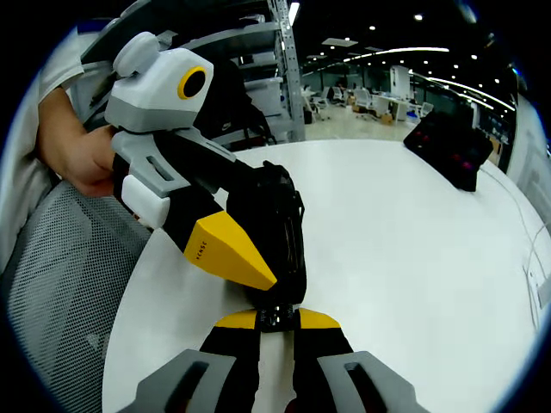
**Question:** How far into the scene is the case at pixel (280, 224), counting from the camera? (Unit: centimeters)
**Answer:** 10.9 centimeters

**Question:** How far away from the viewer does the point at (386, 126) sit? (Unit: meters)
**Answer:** 2.854 meters

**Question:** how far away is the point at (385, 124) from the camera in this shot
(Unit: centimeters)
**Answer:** 295.0 centimeters

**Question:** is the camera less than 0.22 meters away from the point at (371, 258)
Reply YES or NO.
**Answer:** YES

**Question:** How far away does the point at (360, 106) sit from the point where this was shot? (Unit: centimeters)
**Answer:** 346.4 centimeters

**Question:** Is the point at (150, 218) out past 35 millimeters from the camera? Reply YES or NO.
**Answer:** YES

